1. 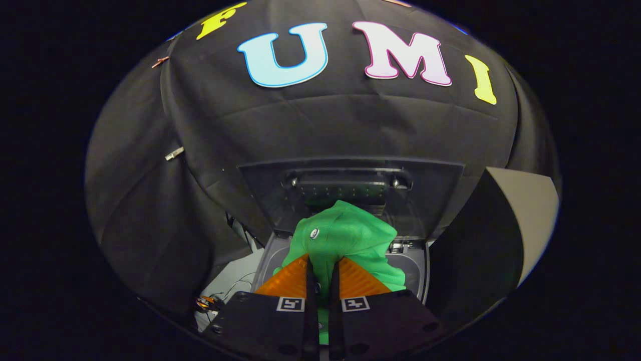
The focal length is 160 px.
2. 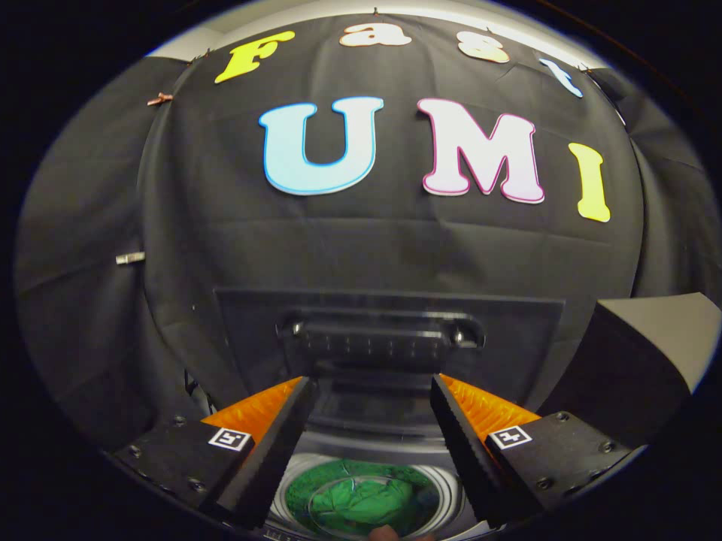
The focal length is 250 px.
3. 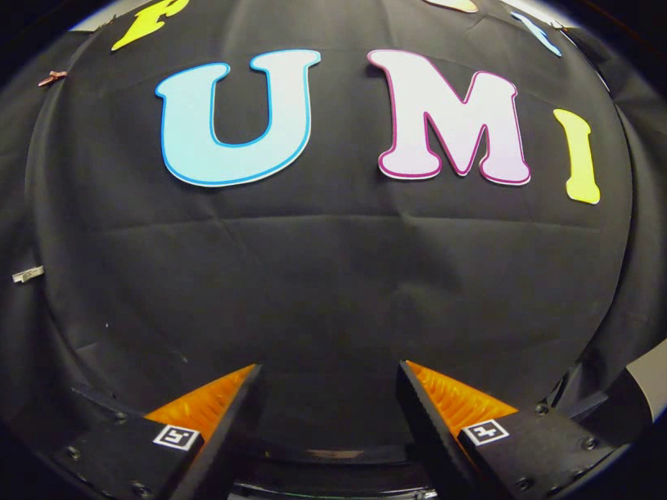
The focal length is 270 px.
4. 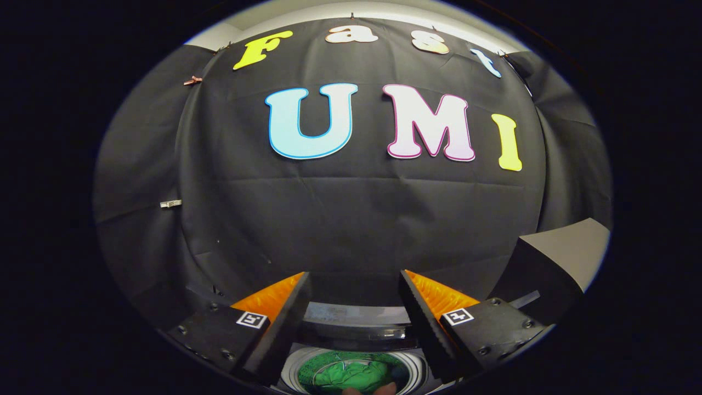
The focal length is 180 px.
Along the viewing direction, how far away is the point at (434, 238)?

61.8 cm.

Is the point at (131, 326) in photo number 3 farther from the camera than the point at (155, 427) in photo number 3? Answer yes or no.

Yes.

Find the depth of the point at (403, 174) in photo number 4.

57.1 cm.

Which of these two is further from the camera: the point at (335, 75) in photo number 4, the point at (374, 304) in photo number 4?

The point at (374, 304) in photo number 4.

